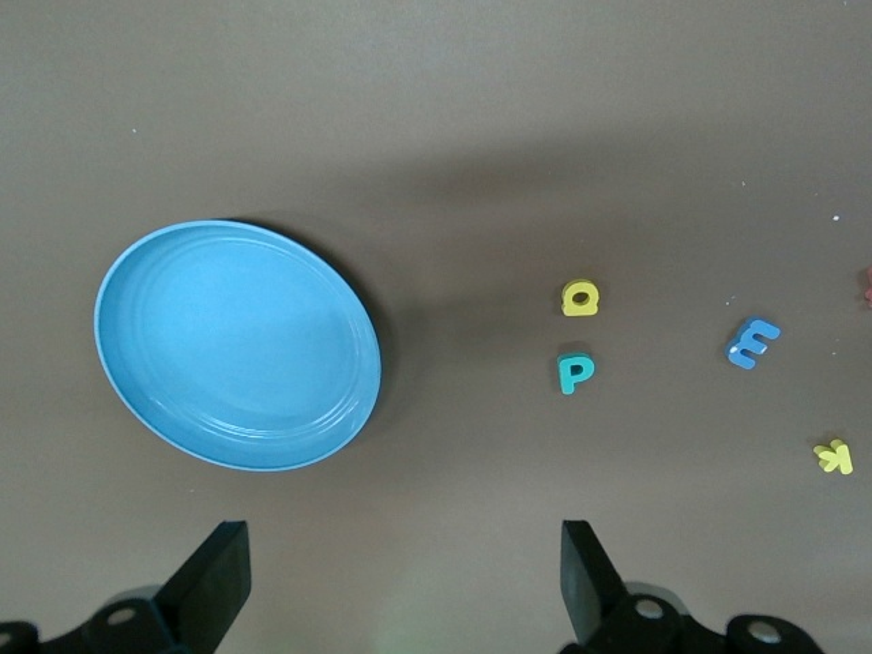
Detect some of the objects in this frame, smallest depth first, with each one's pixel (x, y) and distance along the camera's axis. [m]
1. yellow letter: [581, 297], 0.366 m
2. blue oval plate: [235, 344], 0.382 m
3. teal letter p: [575, 368], 0.392 m

